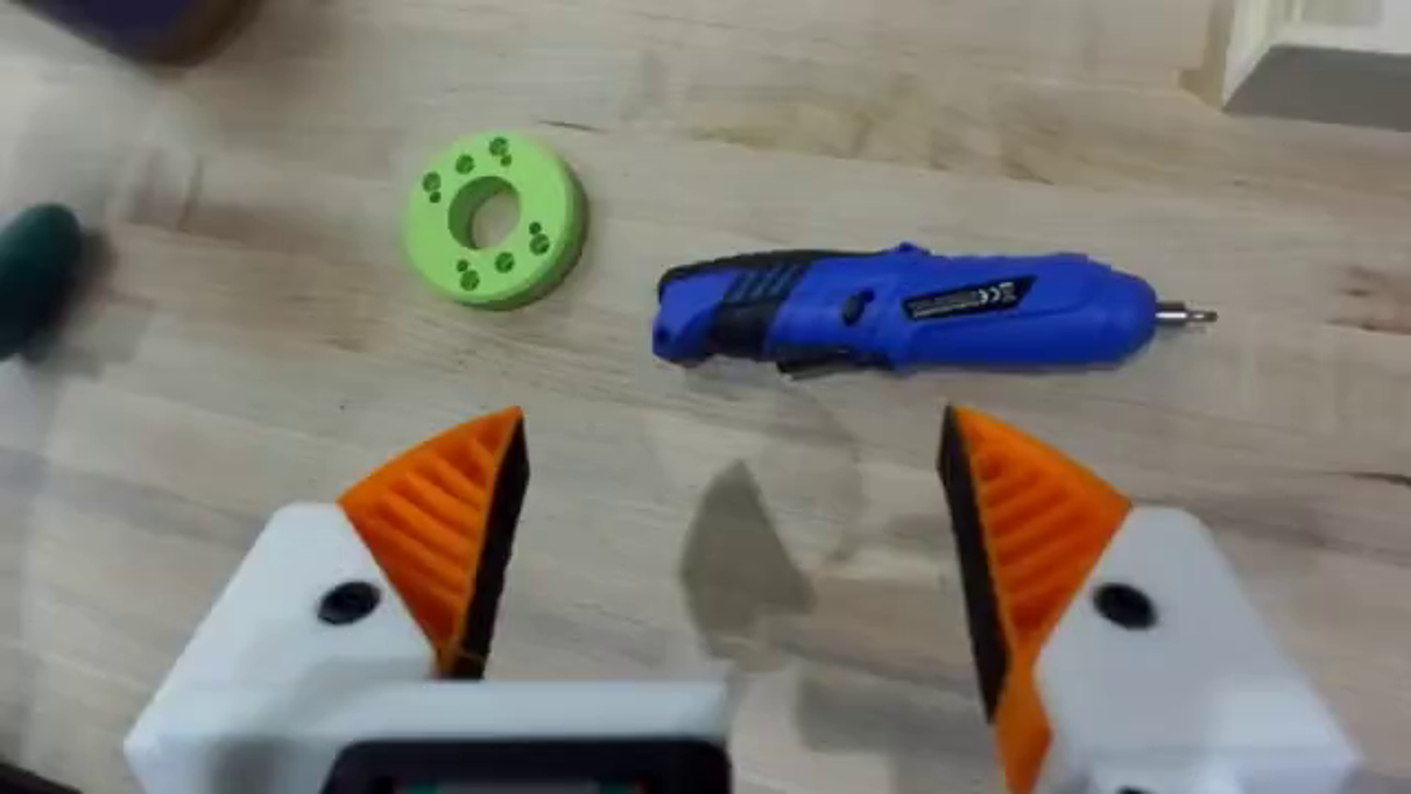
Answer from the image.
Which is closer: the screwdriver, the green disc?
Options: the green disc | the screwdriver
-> the screwdriver
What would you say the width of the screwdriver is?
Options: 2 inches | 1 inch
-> 2 inches
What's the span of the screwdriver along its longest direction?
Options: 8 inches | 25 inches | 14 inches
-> 8 inches
